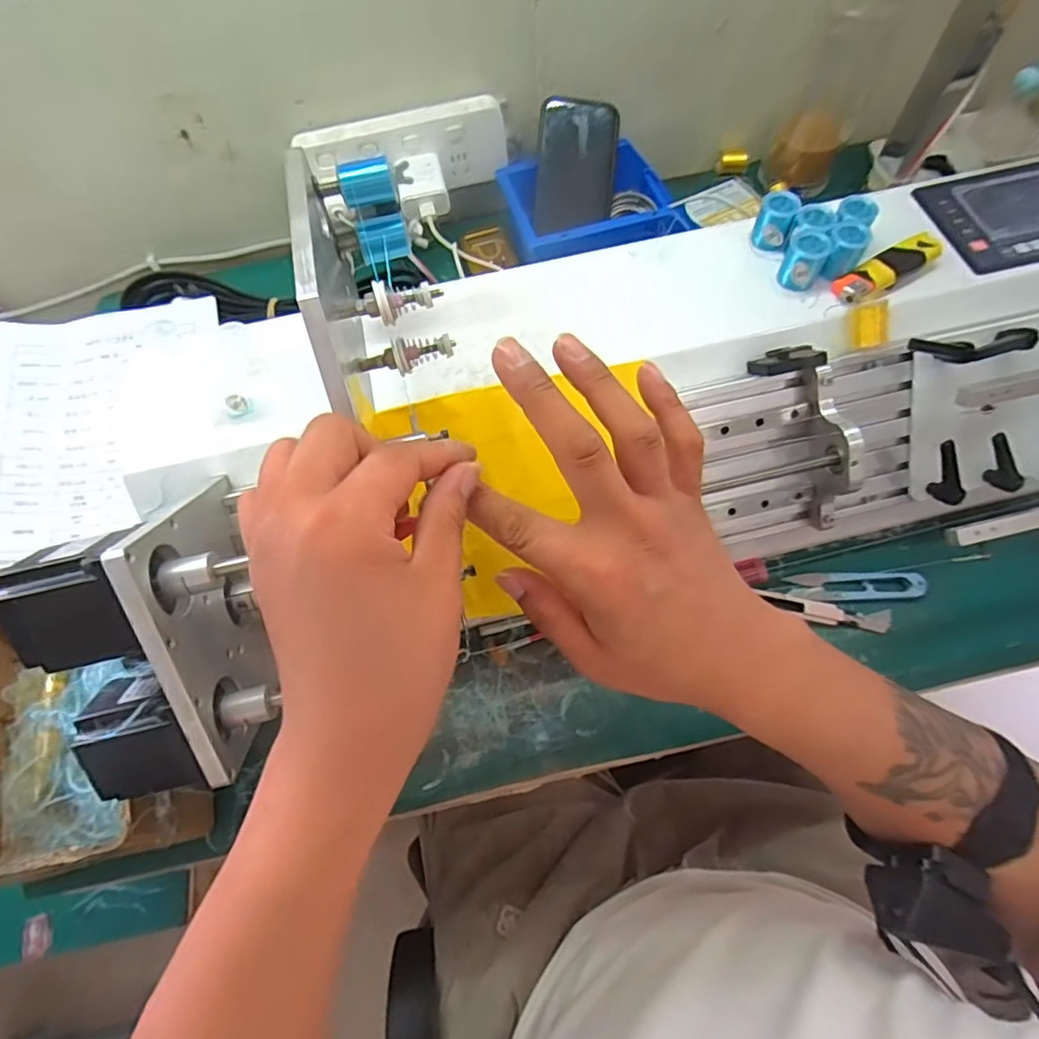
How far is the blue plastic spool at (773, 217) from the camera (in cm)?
42.4
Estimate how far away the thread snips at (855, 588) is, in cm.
44.7
